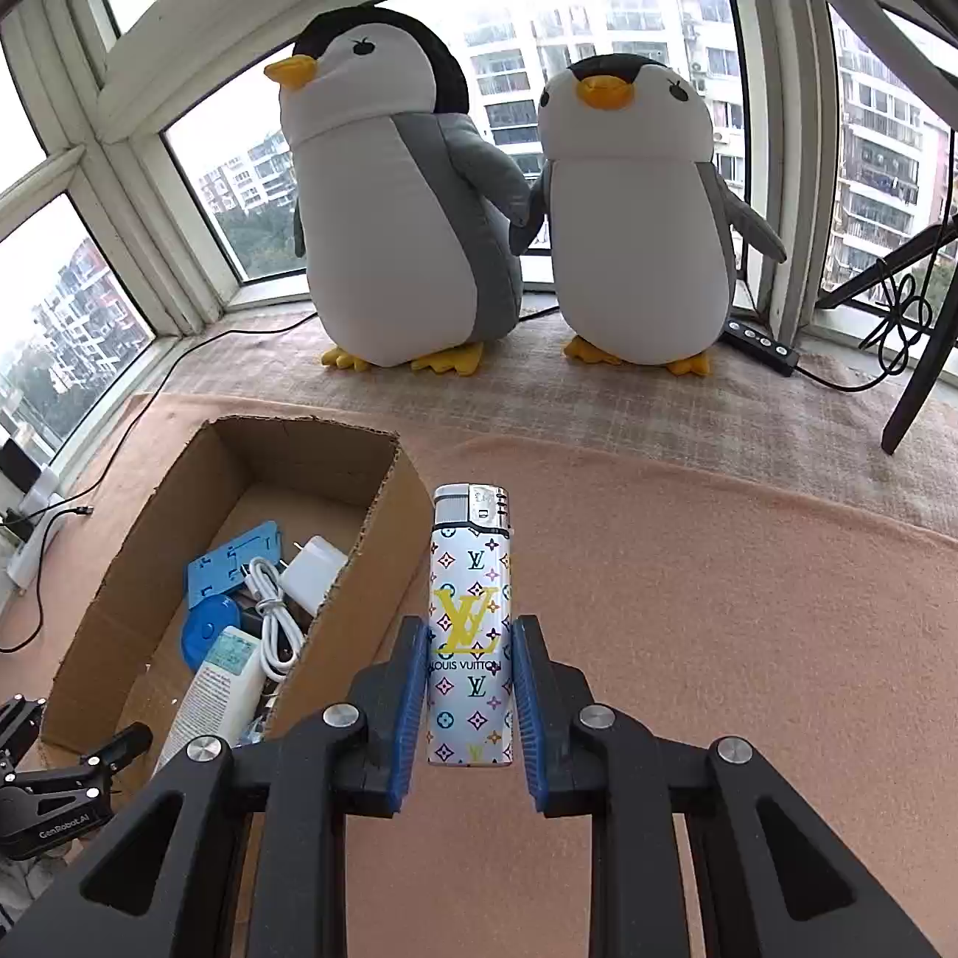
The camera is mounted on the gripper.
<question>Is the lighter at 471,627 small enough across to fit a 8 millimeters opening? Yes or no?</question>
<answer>no</answer>
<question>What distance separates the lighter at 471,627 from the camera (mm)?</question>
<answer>111</answer>
